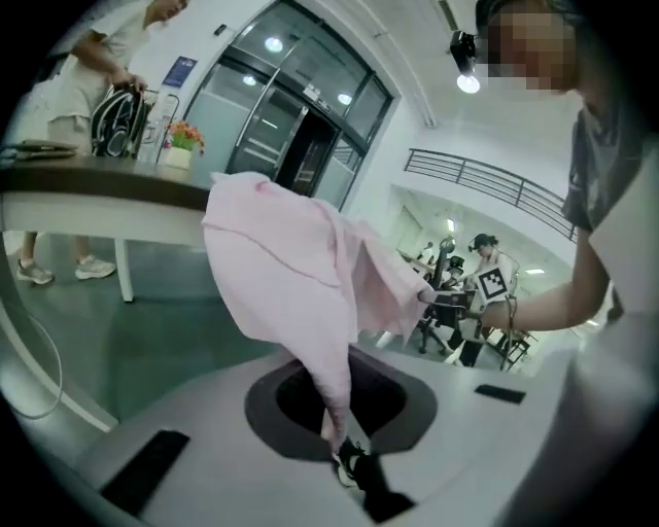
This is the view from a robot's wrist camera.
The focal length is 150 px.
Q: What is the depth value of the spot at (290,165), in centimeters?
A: 300
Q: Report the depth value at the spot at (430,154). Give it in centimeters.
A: 336
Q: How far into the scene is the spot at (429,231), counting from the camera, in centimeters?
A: 686
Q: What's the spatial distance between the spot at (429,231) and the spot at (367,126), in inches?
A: 228
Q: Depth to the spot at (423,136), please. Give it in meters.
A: 3.48
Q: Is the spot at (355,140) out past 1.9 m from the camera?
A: yes
